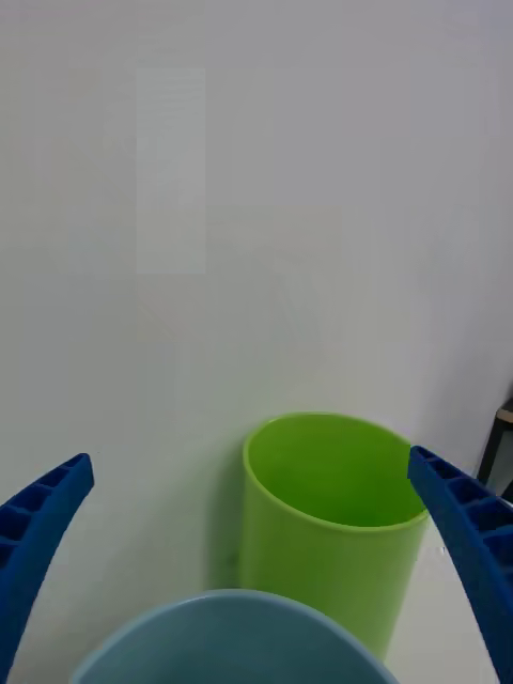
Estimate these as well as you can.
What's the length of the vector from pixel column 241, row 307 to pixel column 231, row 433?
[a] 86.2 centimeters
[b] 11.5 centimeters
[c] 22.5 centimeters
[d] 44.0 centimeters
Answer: [b] 11.5 centimeters
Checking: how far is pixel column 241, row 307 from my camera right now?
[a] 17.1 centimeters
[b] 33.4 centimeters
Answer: [b] 33.4 centimeters
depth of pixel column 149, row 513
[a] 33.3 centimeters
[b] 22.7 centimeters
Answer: [a] 33.3 centimeters
